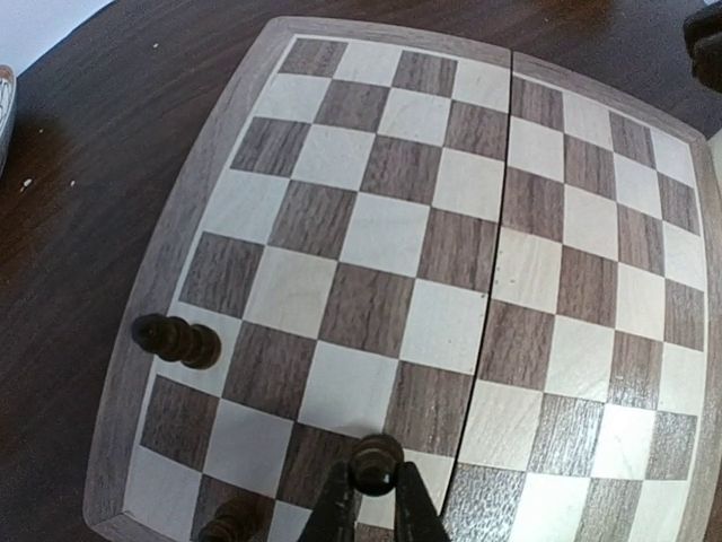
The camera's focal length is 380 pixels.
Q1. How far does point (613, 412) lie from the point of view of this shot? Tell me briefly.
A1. The camera's distance to point (613, 412) comes out to 12.6 cm.

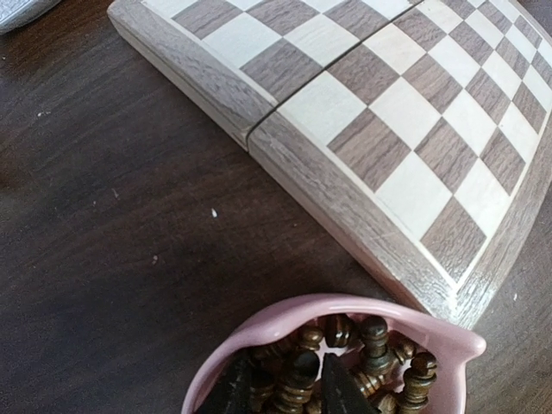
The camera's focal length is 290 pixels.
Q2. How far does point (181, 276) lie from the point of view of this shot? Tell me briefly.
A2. The camera's distance to point (181, 276) comes out to 13.7 cm.

